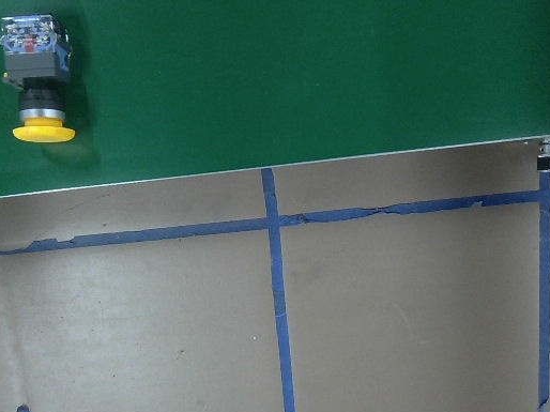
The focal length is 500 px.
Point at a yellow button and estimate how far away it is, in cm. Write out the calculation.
Location: (41, 96)
Edges: (4, 81), (70, 77)
Size in pixels = √((70 - 4)² + (81 - 77)²) = 66 px
Physical size ≈ 4.4 cm
Distance = focal length × physical size / size in pixels = 500 × 4.4 / 66 = 33.3 cm
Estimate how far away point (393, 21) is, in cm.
34.3
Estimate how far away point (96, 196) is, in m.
0.433
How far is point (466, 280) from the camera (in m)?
0.448
